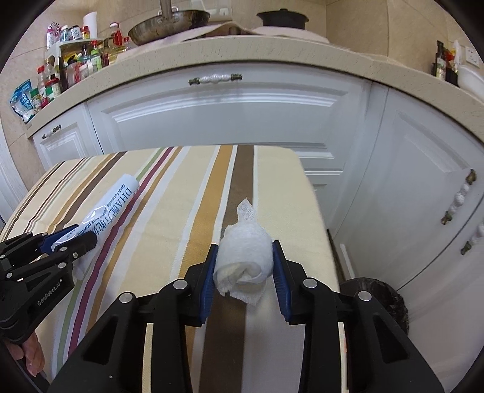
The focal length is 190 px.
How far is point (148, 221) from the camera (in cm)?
19.8
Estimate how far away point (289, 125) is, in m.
0.44
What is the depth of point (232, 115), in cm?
41.8
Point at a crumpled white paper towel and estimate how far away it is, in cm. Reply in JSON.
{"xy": [245, 259], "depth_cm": 9.1}
